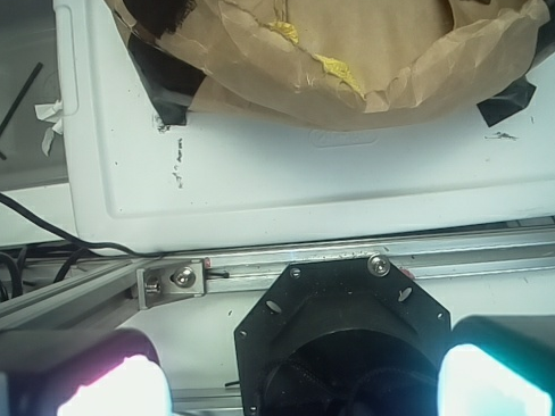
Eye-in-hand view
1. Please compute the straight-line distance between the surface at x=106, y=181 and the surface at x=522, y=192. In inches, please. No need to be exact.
13 inches
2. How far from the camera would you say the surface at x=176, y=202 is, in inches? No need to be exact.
11 inches
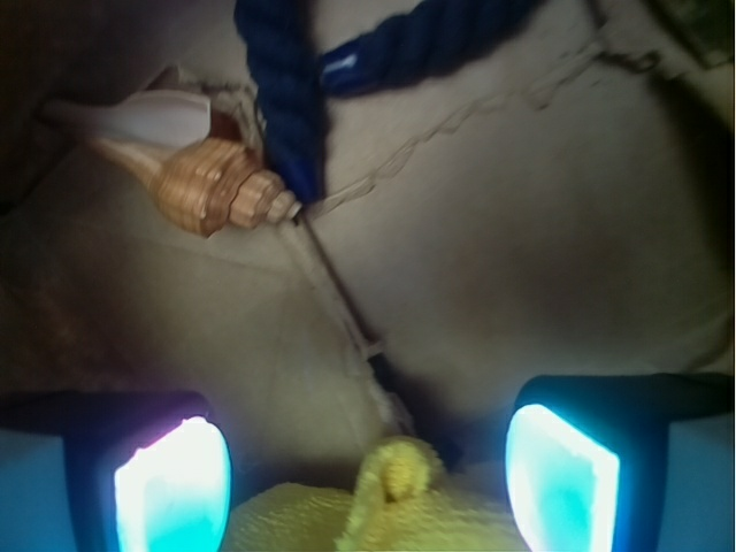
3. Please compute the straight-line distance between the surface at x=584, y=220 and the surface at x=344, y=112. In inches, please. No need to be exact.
3 inches
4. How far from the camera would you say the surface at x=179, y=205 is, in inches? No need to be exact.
4 inches
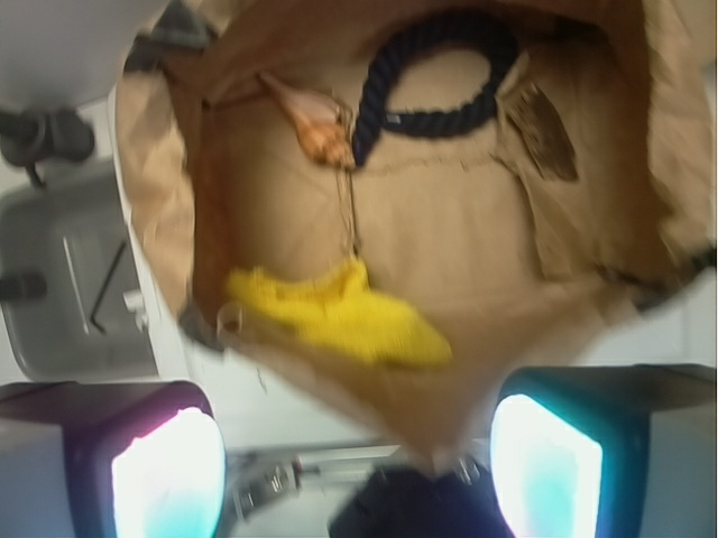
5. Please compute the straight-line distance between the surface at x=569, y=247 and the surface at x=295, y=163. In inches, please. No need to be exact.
8 inches
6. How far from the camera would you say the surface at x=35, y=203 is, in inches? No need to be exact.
14 inches
